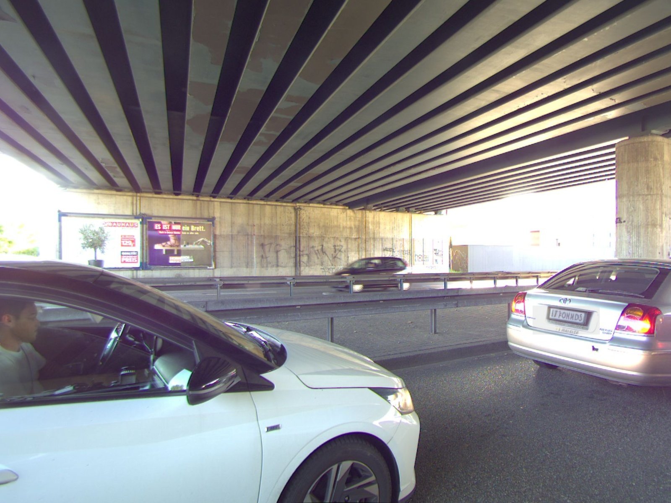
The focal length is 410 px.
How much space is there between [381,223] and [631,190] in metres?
19.8

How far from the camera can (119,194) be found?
22628 mm

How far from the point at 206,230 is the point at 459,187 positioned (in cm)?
1513

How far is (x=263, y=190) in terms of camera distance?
2487cm

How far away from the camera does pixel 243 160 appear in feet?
55.6

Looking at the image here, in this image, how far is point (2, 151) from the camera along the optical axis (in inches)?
610

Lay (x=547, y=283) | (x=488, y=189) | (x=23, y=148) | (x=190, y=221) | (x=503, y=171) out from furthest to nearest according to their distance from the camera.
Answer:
(x=488, y=189)
(x=190, y=221)
(x=503, y=171)
(x=23, y=148)
(x=547, y=283)

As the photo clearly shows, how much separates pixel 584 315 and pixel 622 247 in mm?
10216

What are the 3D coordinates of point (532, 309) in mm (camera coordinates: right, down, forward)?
(2236, 625, 4620)

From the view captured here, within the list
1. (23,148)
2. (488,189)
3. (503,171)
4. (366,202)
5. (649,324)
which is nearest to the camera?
(649,324)

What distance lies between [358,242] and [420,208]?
747 cm

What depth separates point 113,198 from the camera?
22.5m

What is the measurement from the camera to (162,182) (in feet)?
73.7

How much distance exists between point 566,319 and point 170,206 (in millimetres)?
23106

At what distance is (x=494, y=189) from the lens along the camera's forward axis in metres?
25.3

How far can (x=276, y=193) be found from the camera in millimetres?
26178

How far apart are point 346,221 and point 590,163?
15.9 m

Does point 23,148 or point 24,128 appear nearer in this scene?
point 24,128

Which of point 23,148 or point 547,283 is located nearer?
point 547,283

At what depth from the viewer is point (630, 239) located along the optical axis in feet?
39.7

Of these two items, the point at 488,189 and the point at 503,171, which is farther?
the point at 488,189

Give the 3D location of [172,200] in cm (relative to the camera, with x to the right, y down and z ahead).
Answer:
(-931, -284, 2393)

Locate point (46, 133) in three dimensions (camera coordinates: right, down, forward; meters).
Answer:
(-9.10, -3.59, 13.24)
